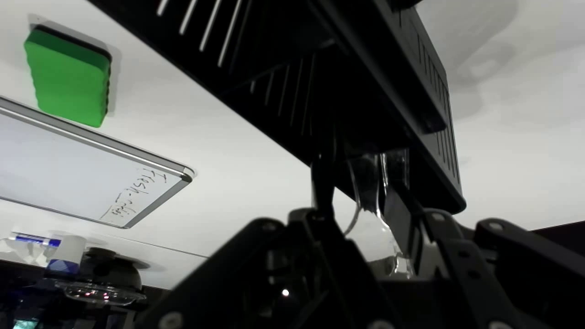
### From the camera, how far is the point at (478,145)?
roughly 341 millimetres

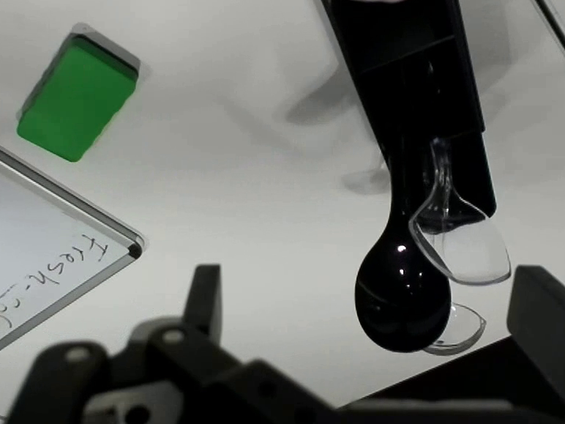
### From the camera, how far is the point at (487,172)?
roughly 362 millimetres

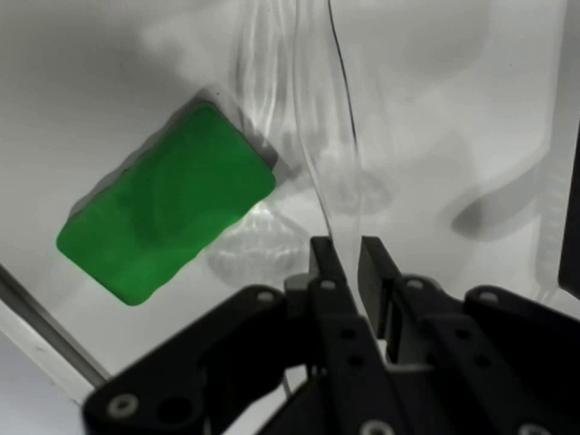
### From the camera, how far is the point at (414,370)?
roughly 99 millimetres

